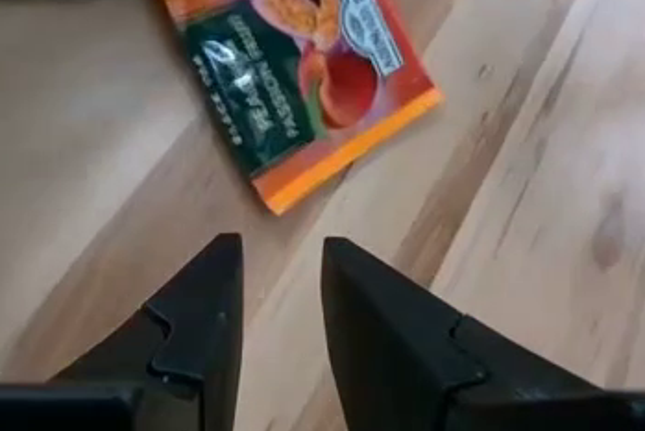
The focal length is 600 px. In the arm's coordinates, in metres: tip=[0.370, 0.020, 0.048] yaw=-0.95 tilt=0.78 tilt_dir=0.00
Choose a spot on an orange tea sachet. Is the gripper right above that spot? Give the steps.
Orange tea sachet: at (294, 58)
Going straight down, the gripper lands at: (197, 280)
Offset right in the picture ≈ 0.022 m
Offset up in the picture ≈ 0.059 m
Picture right, in the arm's axes = (cos(yaw), sin(yaw)) = (cos(-0.95), sin(-0.95)) = (0.582, -0.813)
Picture up, in the arm's axes = (-sin(yaw), cos(yaw)) = (0.813, 0.582)
Move = offset right × picture right + offset up × picture up = 0.022 × (0.582, -0.813) + 0.059 × (0.813, 0.582) = (0.061, 0.016) m
Goal = tip + move = (0.370, 0.020) + (0.061, 0.016) = (0.431, 0.036) m
Distance to move = √(0.061² + 0.016²) = 0.063 m
Lined up (within 0.02 m)? 0.063 ≥ 0.02, so no
